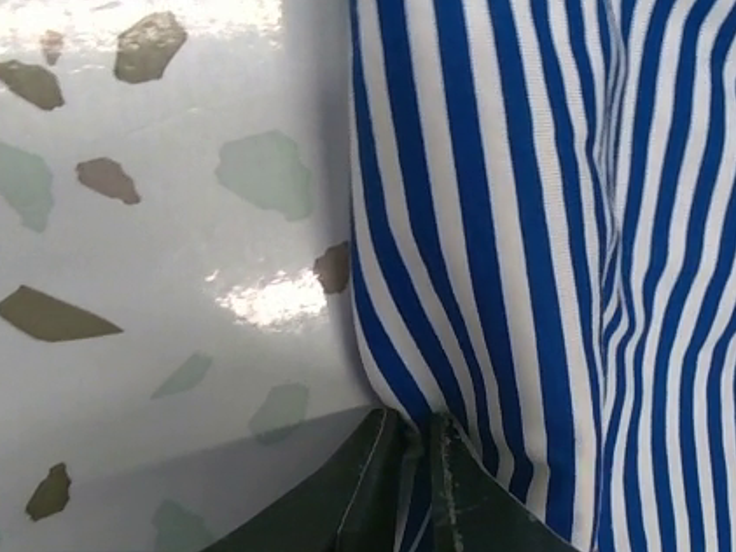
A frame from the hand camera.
Which is the closer of the two, the spot at pixel (563, 116) or the spot at pixel (707, 365)? -> the spot at pixel (563, 116)
What is the distance between the camera and the spot at pixel (569, 56)? Round it. -> 12 cm
the spot at pixel (416, 112) further than 7 cm from cam -> yes
Find the distance between the spot at pixel (53, 96) and the camera. Round it. -> 11 cm
